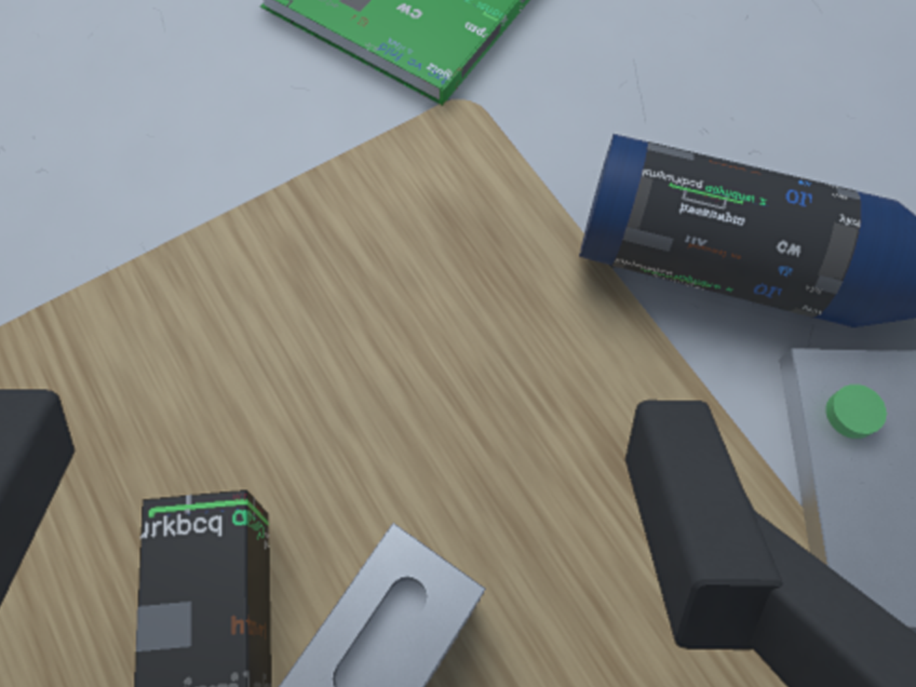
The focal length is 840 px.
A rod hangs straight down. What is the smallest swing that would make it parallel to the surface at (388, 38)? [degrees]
roughly 90 deg
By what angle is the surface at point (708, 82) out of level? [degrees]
roughly 0 deg
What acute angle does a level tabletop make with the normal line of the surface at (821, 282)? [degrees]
roughly 31 deg
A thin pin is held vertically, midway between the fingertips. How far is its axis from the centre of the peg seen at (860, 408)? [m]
roughly 0.200 m
